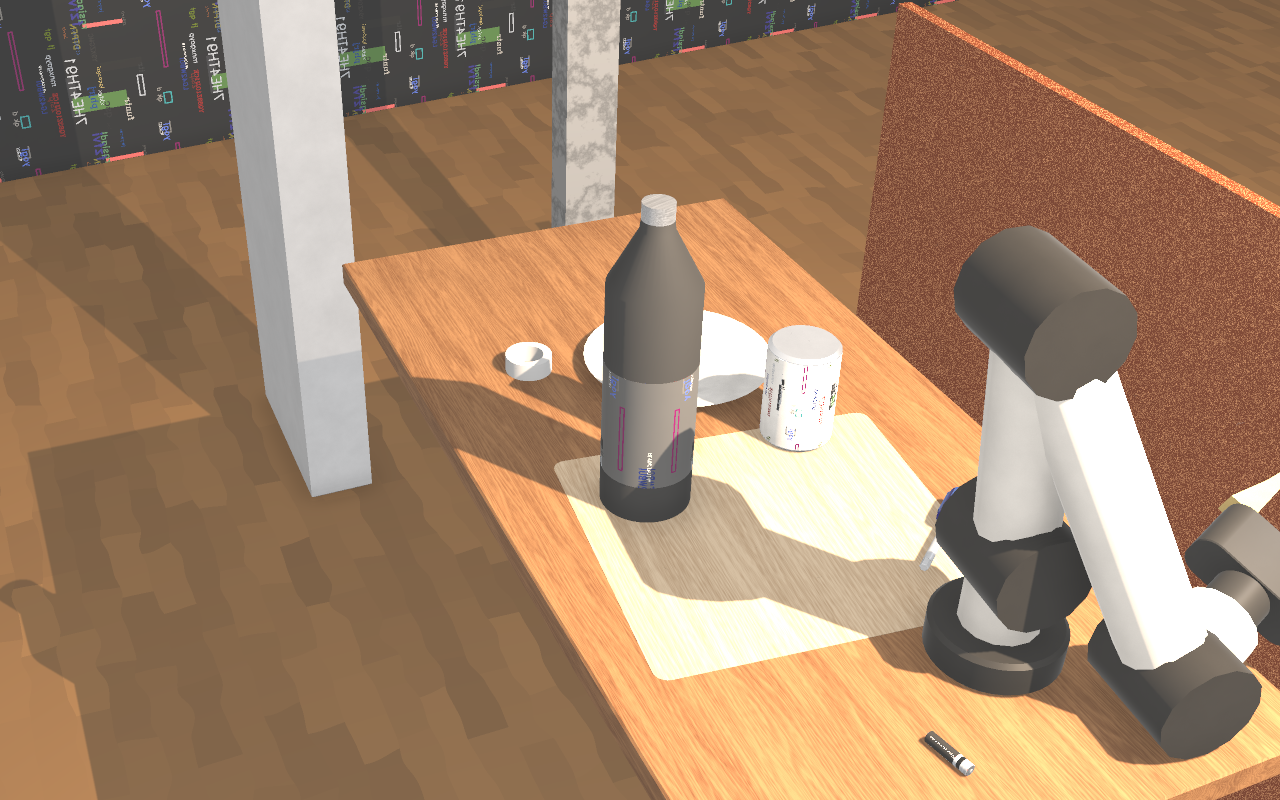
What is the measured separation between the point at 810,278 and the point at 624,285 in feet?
1.905

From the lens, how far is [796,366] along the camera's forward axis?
4.687 feet

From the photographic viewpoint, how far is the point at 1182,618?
1.118m

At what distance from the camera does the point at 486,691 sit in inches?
87.45

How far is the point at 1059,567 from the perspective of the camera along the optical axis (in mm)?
1149

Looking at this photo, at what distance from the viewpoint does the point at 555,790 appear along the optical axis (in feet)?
6.776

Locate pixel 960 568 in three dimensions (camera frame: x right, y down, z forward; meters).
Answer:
(0.261, 0.137, 1.199)

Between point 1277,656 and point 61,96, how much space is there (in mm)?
3075

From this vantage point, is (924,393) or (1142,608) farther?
(924,393)

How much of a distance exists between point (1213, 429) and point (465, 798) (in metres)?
1.109

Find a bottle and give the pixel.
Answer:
(650, 370)

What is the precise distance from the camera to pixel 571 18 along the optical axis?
2.550 m

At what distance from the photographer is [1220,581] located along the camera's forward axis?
1.210 m

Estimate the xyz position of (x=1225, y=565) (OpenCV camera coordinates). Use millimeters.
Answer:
(487, 138, 1224)

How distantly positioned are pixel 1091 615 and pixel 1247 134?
328.9 centimetres

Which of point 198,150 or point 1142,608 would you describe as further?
point 198,150

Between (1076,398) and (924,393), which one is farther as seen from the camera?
(924,393)

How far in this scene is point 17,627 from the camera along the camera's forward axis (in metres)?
2.299
